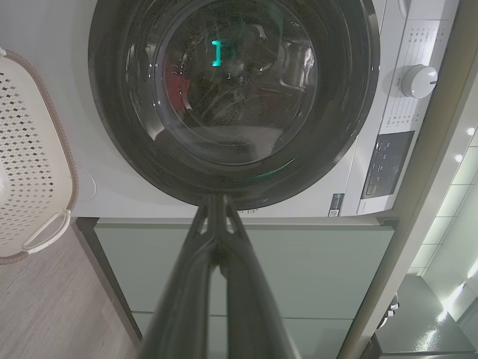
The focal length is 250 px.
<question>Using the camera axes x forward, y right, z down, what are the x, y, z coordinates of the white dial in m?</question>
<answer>0.415, 0.346, -0.166</answer>
